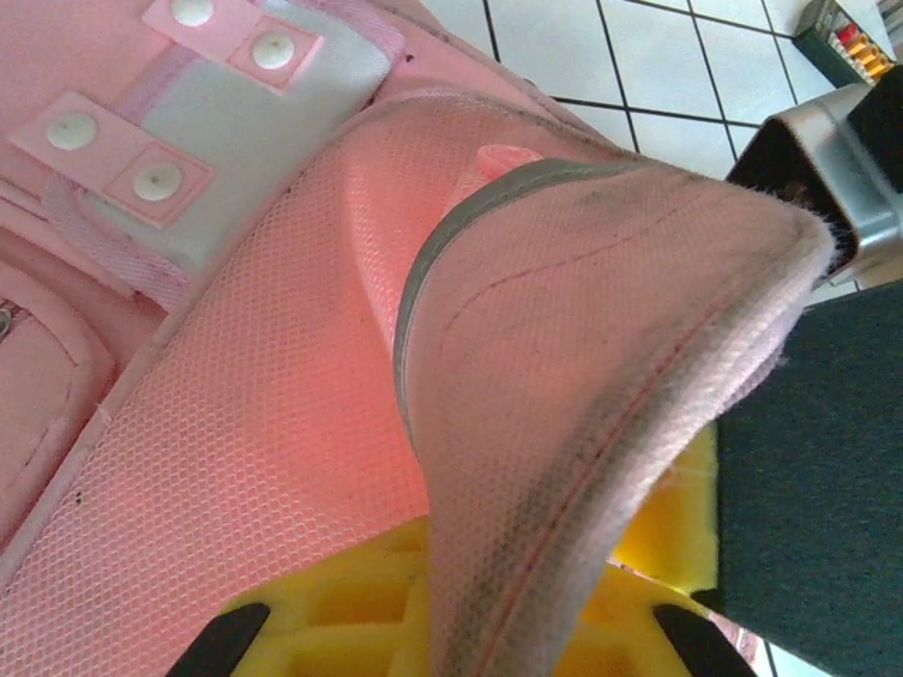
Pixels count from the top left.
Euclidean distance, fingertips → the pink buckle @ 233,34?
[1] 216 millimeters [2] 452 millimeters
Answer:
[1] 216 millimeters
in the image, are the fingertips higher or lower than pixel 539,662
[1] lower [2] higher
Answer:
[2] higher
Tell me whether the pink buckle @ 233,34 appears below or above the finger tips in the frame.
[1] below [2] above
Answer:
[2] above
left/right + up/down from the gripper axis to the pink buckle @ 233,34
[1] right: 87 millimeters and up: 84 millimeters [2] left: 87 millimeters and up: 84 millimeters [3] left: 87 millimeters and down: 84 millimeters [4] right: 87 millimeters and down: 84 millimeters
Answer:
[2] left: 87 millimeters and up: 84 millimeters
